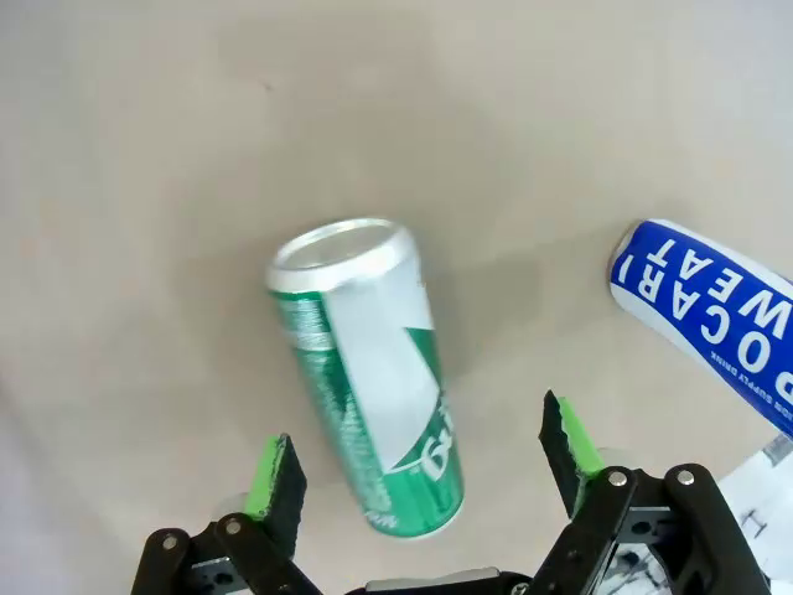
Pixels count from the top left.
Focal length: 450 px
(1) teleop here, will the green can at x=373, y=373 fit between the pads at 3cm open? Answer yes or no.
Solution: no
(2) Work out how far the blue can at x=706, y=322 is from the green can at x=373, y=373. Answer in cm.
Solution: 12.6cm
